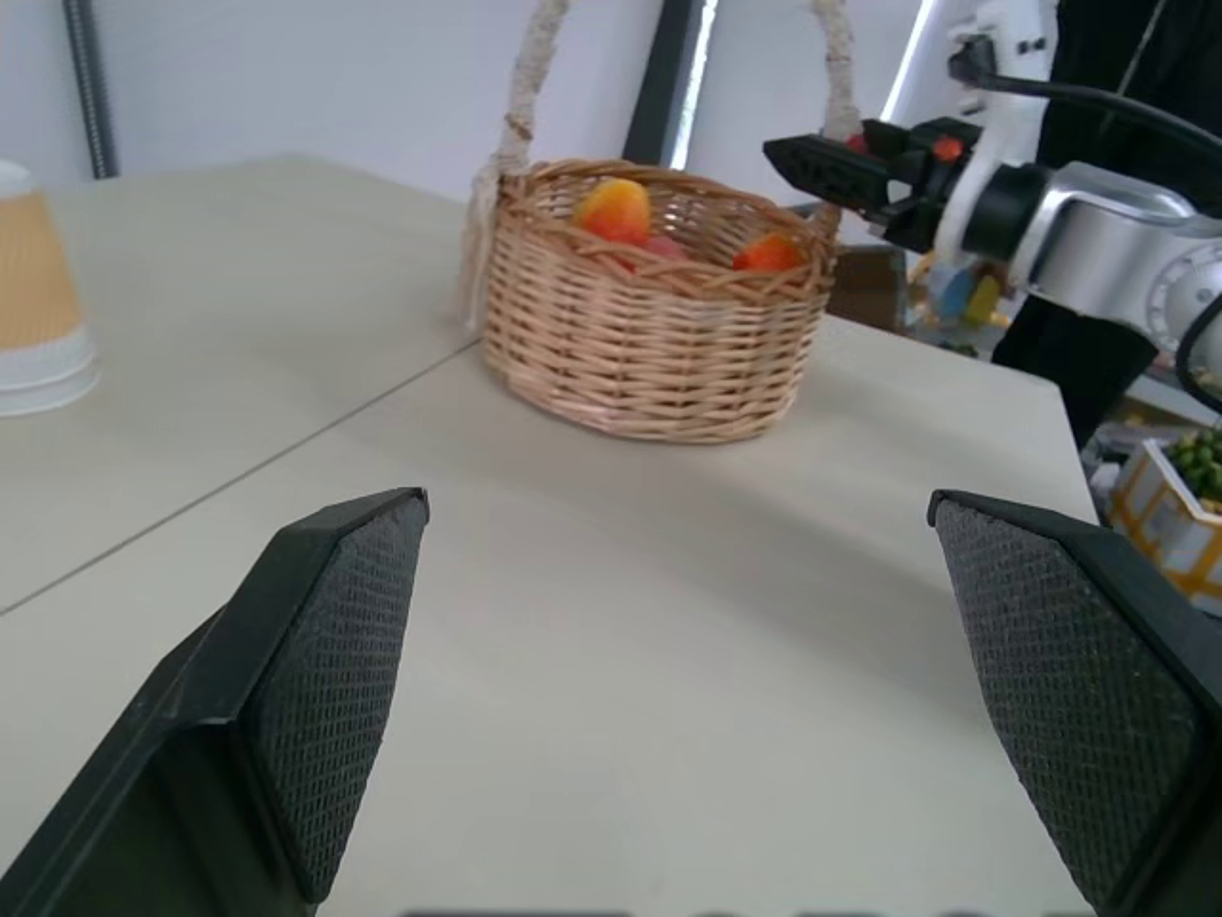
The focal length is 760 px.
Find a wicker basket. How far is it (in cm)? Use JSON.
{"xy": [638, 344], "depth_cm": 36.4}
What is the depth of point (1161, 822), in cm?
6.1
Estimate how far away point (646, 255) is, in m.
0.35
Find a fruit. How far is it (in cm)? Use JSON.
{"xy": [617, 209], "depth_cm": 42.6}
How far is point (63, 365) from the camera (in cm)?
33.3
